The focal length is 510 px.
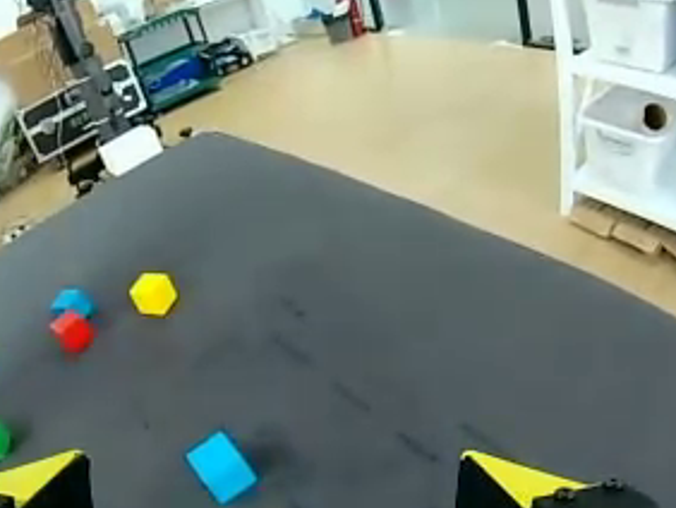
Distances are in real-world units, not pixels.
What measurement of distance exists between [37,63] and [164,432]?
4.018m

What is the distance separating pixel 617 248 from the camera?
1.488m

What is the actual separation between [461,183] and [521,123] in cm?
61.8

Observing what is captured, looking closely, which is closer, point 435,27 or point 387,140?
point 387,140

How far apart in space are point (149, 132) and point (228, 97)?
4.335 feet

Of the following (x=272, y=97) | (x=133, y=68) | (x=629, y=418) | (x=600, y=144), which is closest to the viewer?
(x=629, y=418)

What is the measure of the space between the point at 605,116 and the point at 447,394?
1412 millimetres

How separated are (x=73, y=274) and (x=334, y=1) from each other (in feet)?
14.788

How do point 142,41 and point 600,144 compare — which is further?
point 142,41

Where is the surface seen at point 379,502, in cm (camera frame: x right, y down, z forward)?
(2.8, 15.2, 28.6)

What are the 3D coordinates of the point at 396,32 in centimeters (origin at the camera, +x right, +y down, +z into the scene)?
(54.7, -196.1, 417.1)

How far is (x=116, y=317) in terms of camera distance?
49.4 centimetres

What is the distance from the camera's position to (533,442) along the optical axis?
29.4 centimetres

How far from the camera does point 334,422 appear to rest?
342mm

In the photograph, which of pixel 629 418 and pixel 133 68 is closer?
pixel 629 418

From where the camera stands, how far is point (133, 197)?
0.730 metres

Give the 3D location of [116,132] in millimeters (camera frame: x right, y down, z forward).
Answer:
(-1199, -681, 2539)

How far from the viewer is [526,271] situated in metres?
0.422

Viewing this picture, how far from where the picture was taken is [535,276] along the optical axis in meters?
0.414

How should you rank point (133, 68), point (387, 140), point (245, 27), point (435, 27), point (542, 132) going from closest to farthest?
point (542, 132) < point (387, 140) < point (133, 68) < point (435, 27) < point (245, 27)

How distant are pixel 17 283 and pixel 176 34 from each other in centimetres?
402.8

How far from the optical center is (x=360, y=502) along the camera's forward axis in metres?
0.288

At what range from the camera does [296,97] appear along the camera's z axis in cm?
328.3
